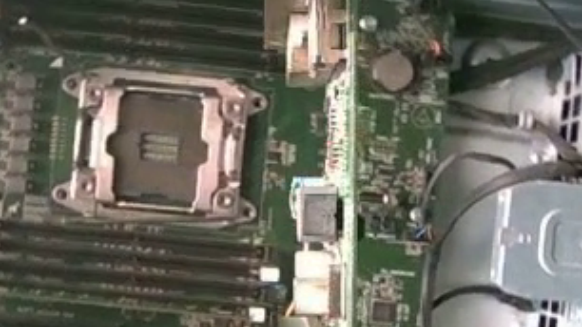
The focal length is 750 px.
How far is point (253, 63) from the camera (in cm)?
37.8
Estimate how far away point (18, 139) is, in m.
0.374
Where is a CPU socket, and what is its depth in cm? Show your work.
Position in the image: (156, 135)
Edge pixels: (77, 140), (242, 154)
Apparent size = √((242 - 77)² + (154 - 140)²) = 166 px
True size ≈ 8.3 cm
Depth = focal length · true size / apparent size = 750 · 8.3 / 166 = 37.5 cm
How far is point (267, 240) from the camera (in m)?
0.384
